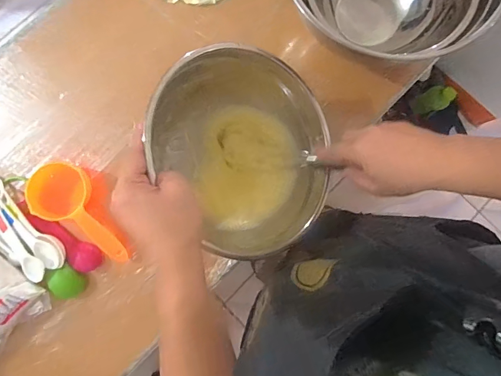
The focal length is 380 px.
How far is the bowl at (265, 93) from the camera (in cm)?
46.7
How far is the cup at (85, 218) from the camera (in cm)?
52.6
